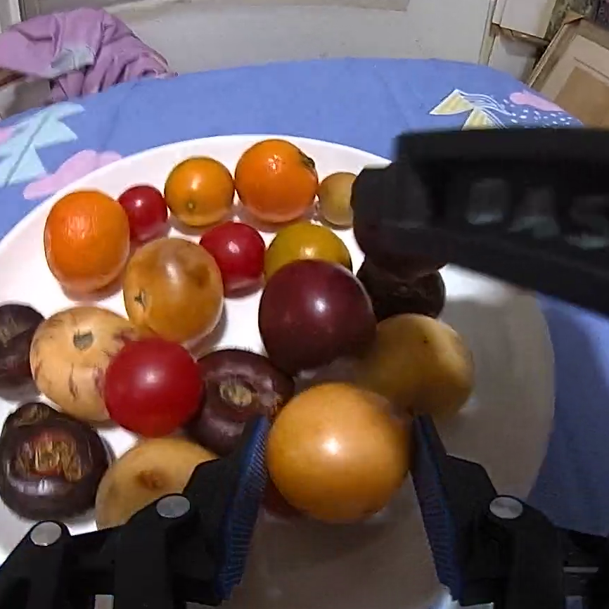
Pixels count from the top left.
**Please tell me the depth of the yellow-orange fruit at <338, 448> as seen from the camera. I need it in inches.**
It's 3.9 inches away.

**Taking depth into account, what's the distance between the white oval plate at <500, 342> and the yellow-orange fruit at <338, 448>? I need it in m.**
I get 0.096 metres.

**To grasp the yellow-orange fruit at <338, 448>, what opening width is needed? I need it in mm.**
I'd say 37 millimetres.

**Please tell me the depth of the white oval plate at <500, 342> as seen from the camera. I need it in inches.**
Approximately 6.6 inches.

